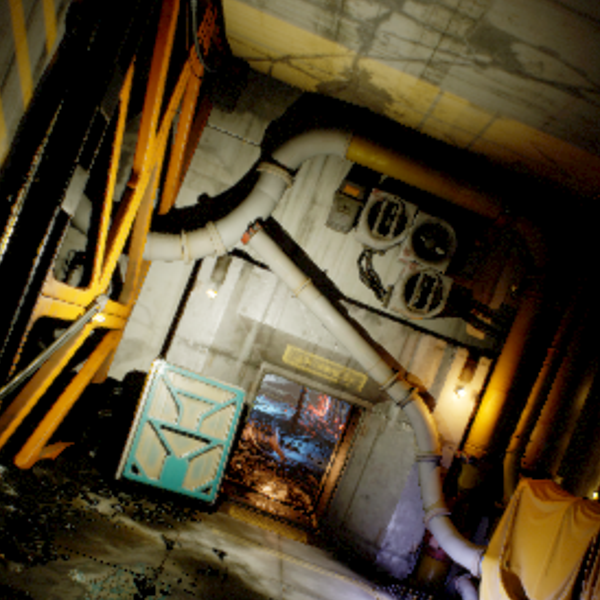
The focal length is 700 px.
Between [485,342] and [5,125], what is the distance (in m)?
8.92

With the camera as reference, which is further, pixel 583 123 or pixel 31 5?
pixel 583 123

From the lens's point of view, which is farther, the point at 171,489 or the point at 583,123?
the point at 171,489

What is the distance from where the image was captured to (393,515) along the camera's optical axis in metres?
11.5

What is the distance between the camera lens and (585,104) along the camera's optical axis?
9125 mm

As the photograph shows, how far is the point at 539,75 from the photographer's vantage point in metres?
8.94

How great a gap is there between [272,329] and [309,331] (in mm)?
629

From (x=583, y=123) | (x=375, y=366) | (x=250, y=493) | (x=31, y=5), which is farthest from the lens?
(x=250, y=493)

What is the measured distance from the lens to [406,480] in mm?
11535

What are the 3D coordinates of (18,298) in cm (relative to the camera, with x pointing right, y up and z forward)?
(-269, -4, 688)

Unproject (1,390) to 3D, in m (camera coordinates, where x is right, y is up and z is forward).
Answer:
(-3.00, -0.96, 7.10)

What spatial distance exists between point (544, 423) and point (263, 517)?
5.02 m

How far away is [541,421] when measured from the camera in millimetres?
11281

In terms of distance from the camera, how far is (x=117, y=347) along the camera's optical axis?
11.9 m

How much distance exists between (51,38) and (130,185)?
3.97 m

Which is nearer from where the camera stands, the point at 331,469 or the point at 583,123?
the point at 583,123

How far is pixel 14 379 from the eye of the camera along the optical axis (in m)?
7.35

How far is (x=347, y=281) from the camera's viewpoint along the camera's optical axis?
12226 millimetres

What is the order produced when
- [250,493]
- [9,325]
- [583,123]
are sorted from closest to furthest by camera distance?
[9,325] → [583,123] → [250,493]

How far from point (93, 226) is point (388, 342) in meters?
5.33

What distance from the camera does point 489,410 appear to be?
37.7ft

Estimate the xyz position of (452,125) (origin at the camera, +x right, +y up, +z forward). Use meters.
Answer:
(2.43, 2.66, 11.38)

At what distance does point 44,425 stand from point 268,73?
6834 millimetres
